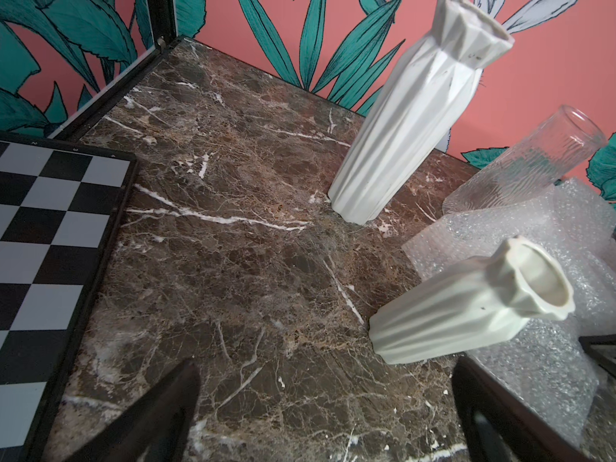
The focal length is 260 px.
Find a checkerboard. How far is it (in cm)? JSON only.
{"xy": [21, 224], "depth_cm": 21.4}
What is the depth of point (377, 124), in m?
0.267
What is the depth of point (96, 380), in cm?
20.3
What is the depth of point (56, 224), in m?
0.223
